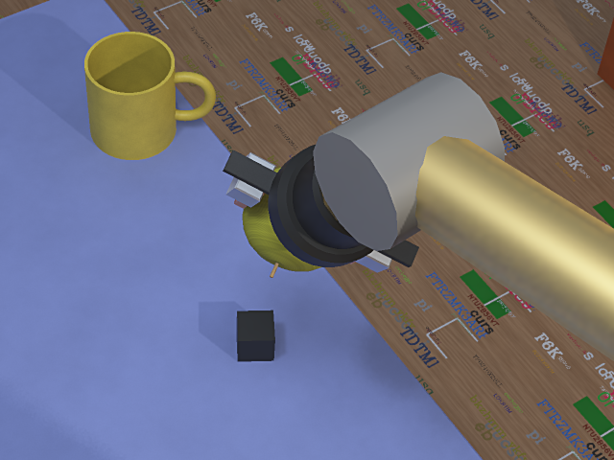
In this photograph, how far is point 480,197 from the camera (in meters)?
0.716

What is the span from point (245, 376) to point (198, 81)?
28.0 centimetres

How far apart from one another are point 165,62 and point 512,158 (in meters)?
1.081

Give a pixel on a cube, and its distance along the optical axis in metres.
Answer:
(255, 335), 1.189 metres

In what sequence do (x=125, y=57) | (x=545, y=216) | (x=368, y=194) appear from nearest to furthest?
1. (x=545, y=216)
2. (x=368, y=194)
3. (x=125, y=57)

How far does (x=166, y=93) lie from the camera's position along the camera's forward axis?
1.298 meters

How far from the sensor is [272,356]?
120.5cm

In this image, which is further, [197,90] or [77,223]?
[197,90]

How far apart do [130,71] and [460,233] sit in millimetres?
697

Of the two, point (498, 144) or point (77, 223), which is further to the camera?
point (77, 223)

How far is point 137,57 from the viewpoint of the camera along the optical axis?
1.345 metres

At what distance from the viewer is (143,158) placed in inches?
52.81

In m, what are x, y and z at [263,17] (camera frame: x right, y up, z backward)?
(-0.074, 0.361, -2.481)

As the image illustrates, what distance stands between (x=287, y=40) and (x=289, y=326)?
127.9 cm

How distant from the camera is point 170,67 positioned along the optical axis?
132.0 centimetres

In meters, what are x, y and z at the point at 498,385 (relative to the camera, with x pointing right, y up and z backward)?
(0.267, -0.218, -2.040)

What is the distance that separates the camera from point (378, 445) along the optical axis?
1.166m

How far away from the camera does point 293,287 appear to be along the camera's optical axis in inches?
49.57
